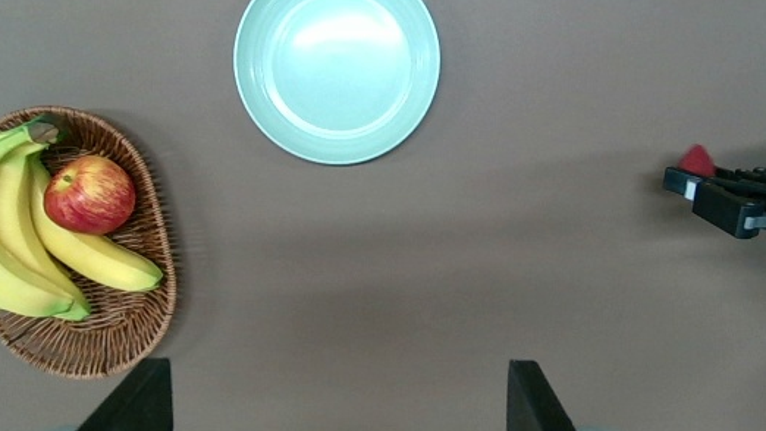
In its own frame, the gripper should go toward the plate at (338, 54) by 0.029 m to the left and 0.128 m up.
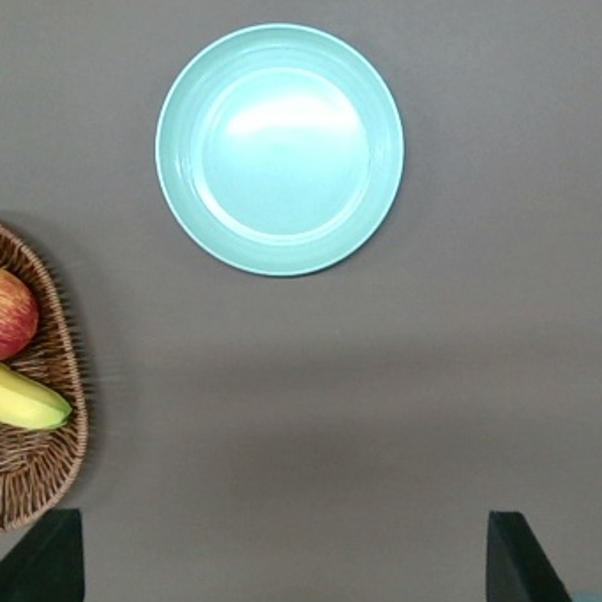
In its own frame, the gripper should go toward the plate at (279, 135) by 0.032 m to the left and 0.135 m up.
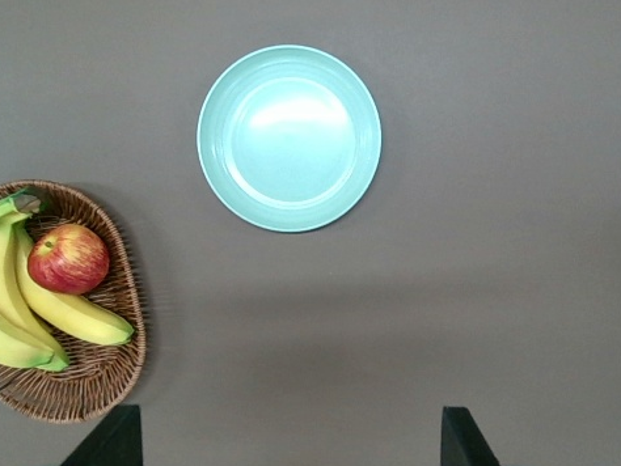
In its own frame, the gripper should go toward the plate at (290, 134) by 0.029 m to the left and 0.128 m up.
